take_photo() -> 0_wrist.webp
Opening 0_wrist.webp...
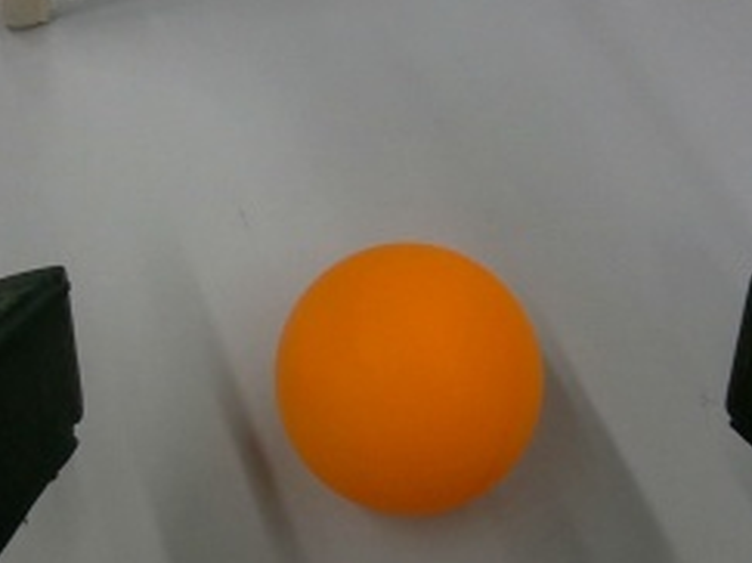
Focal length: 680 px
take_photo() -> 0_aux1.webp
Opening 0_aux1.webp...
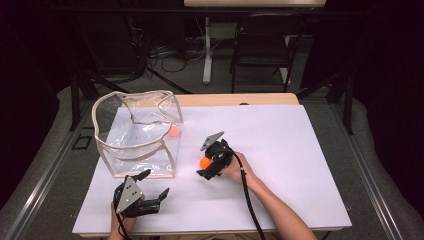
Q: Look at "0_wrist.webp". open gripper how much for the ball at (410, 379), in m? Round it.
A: 0.04m
